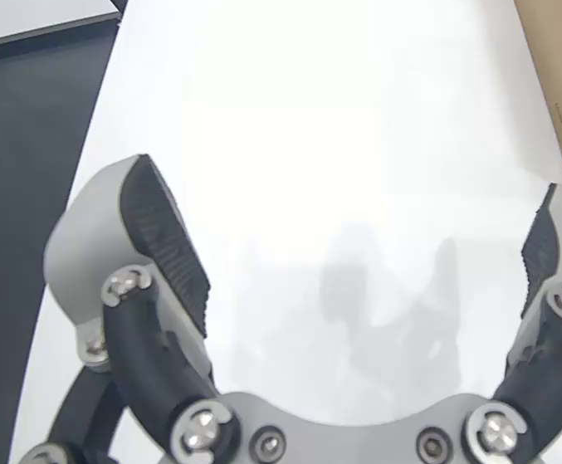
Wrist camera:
The actual distance between the spot at 556,150 and the spot at 132,100 is close to 31 cm.
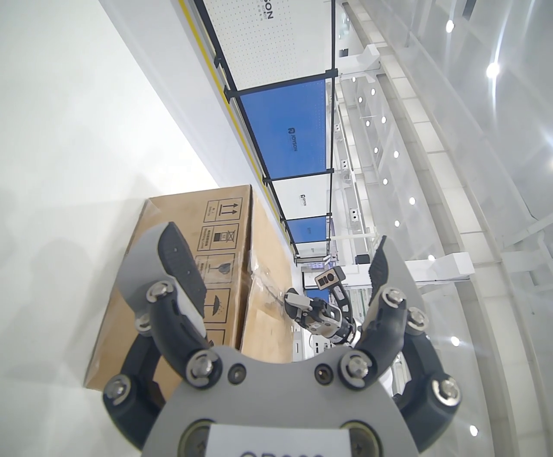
The actual distance between the box at 229,207 and the spot at 98,189 is close to 15 cm.
